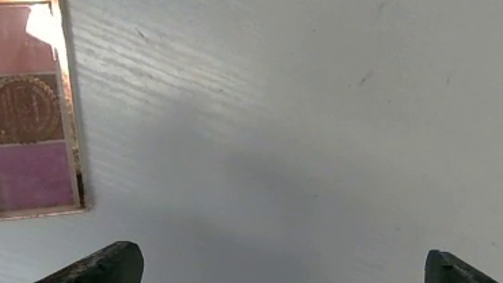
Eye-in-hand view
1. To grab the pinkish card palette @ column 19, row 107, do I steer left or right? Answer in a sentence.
I'm going with left.
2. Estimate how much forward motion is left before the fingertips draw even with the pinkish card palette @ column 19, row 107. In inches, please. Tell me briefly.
4.3 inches ahead.
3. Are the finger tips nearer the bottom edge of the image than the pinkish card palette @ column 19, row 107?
Yes.
